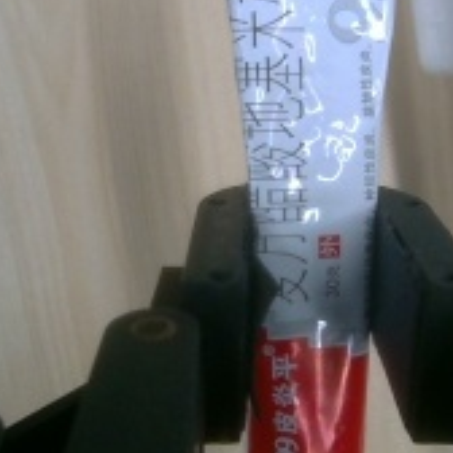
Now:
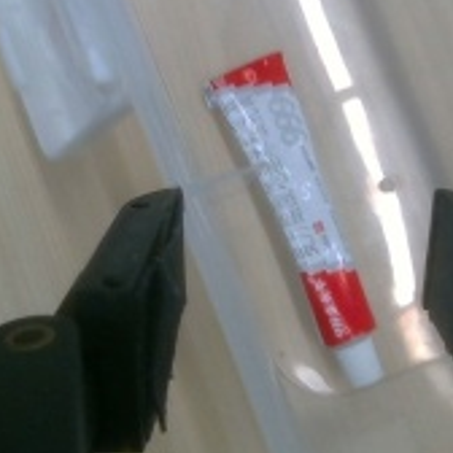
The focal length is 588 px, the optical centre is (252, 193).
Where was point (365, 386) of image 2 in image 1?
out of view
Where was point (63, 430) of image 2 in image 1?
on the gripper
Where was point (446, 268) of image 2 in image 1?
on the gripper
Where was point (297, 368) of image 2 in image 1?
out of view
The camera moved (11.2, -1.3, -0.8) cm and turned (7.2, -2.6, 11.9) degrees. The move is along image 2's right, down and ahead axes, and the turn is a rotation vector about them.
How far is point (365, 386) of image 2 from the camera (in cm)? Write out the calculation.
In image 1: out of view, so can't triangulate
Depth: about 23.4 cm
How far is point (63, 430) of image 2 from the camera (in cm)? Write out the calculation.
In image 1: it moves with the camera, so can't triangulate
Depth: about 5.5 cm
